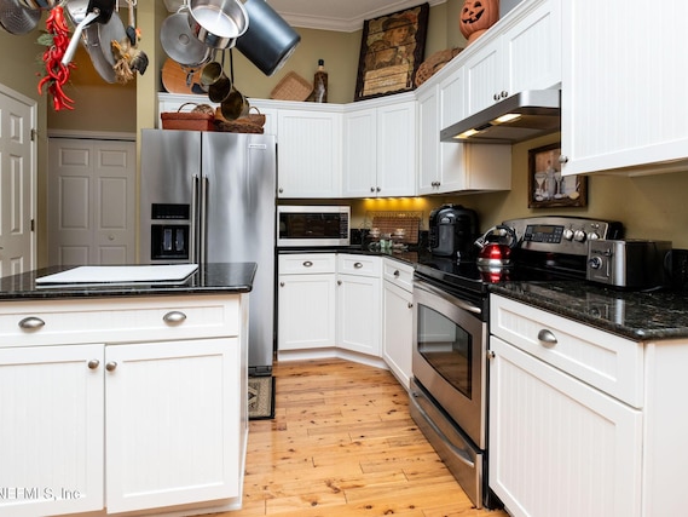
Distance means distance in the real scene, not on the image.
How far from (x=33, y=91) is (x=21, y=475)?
11.1ft

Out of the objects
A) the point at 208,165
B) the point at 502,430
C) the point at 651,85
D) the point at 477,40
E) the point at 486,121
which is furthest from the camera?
the point at 208,165

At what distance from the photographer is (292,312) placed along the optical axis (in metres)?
3.41

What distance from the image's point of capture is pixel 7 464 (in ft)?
4.63

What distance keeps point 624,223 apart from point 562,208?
393 millimetres

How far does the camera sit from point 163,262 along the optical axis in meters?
2.91

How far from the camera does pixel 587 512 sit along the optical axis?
121 centimetres

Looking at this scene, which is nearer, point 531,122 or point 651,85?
point 651,85

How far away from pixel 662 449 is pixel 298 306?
2623mm

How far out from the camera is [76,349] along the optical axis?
144 centimetres

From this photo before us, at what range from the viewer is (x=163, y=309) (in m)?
1.50

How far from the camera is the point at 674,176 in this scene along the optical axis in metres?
1.66

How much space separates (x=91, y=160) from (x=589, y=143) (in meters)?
4.80

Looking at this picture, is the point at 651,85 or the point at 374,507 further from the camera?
the point at 374,507

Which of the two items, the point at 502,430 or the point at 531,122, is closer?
the point at 502,430

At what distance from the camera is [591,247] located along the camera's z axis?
1690mm

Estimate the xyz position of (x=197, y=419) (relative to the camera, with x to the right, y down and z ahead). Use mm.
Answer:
(-532, 584, 1536)

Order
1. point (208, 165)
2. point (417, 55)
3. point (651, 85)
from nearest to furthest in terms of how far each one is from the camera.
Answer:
point (651, 85) → point (208, 165) → point (417, 55)

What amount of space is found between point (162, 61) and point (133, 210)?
6.03 feet

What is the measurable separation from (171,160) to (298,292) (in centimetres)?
135

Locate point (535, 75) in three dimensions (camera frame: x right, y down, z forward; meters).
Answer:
(0.86, -0.82, 1.94)

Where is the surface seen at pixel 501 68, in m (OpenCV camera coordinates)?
(0.80, -0.97, 2.21)

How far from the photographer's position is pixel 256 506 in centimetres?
169
